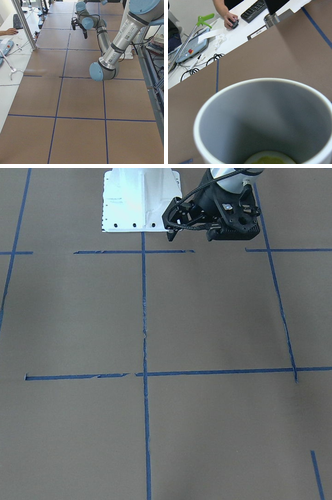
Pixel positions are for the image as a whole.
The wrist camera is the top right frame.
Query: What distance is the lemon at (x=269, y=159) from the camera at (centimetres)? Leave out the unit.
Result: 13.3
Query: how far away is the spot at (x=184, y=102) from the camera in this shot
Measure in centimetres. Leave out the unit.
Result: 66.2
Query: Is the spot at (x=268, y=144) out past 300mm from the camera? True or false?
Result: false
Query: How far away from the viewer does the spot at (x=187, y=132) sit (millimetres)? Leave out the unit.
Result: 546
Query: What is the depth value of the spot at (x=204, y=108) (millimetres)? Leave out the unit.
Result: 101
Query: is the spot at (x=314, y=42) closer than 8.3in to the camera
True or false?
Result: false
